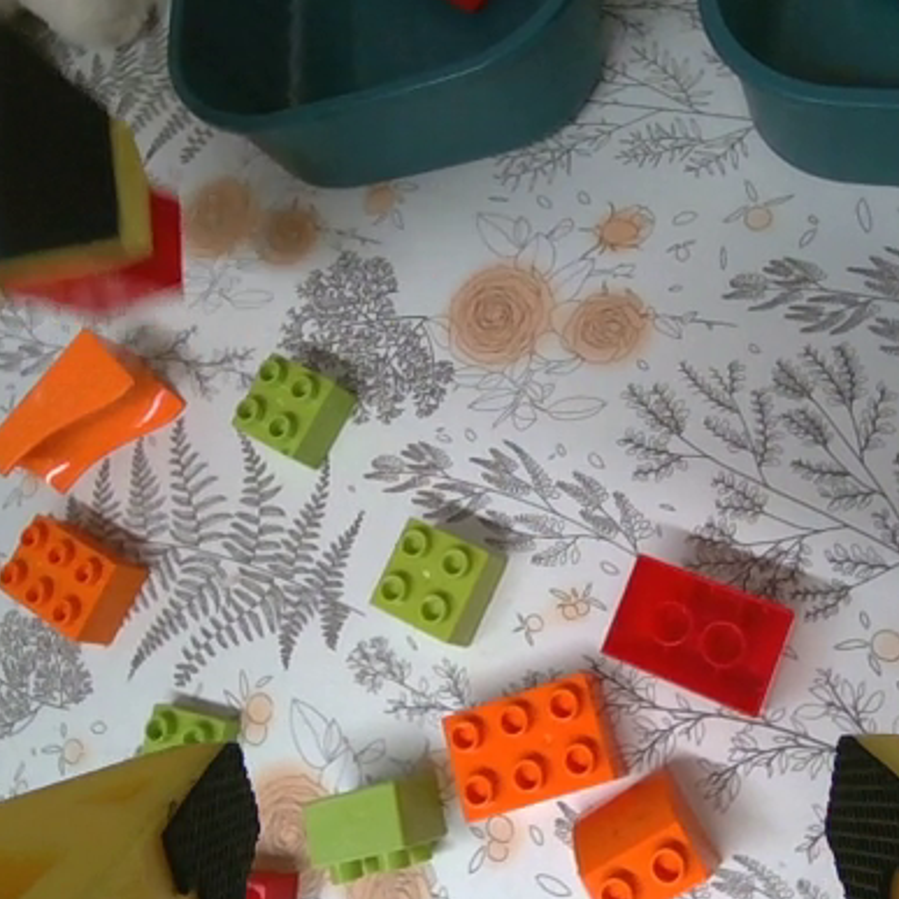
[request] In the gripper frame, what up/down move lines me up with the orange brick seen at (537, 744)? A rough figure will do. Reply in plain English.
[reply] The up/down move of the end effector in its own frame that lines it up with the orange brick seen at (537, 744) is 124 millimeters down.
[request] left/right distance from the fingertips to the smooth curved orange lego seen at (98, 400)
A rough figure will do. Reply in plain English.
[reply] Lining my fingers up with the smooth curved orange lego seen at (98, 400) takes a sideways move of 163 millimeters left.
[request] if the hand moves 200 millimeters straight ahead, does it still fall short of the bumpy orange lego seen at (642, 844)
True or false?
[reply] false
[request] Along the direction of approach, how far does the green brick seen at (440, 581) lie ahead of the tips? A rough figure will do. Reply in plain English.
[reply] For the fingertips to be even with the green brick seen at (440, 581), the arm must advance 176 millimeters.
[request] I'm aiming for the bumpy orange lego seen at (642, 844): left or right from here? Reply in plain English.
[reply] The lateral correction needed for the bumpy orange lego seen at (642, 844) is to the right.
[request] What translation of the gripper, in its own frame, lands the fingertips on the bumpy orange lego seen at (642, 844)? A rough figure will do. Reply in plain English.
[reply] The hand-frame displacement from the fingertips to the bumpy orange lego seen at (642, 844) is 29 millimeters right, 129 millimeters down and 103 millimeters forward.
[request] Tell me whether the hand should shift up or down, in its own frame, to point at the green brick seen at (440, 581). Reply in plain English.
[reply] In the gripper frame, the vertical direction toward the green brick seen at (440, 581) is down.
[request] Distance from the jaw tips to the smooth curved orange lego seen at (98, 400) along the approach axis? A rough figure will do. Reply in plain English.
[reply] To be level with the smooth curved orange lego seen at (98, 400), the gripper must still advance 247 millimeters.
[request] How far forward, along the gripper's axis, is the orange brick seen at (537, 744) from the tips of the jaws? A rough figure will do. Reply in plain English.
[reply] The approach-axis offset between the TCP and the orange brick seen at (537, 744) is 135 millimeters.
